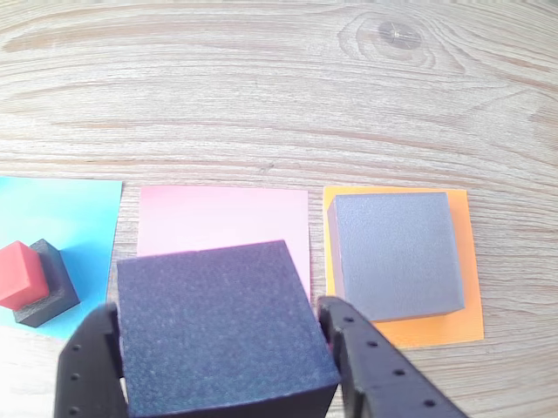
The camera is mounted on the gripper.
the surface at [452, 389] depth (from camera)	25.1 centimeters
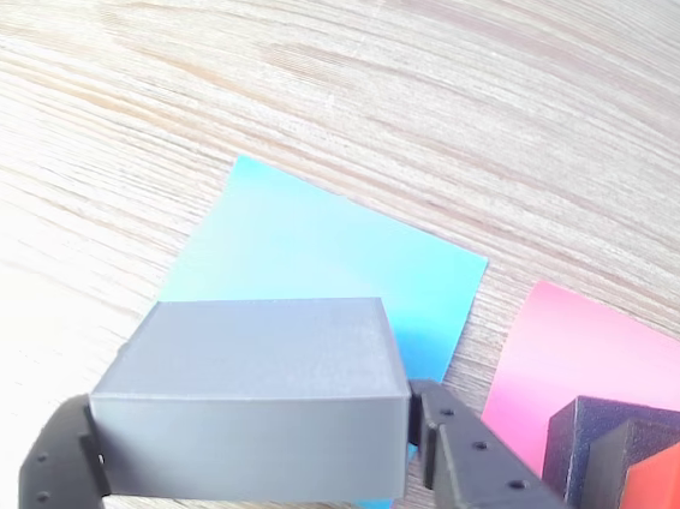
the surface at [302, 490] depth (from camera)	11.2 centimeters
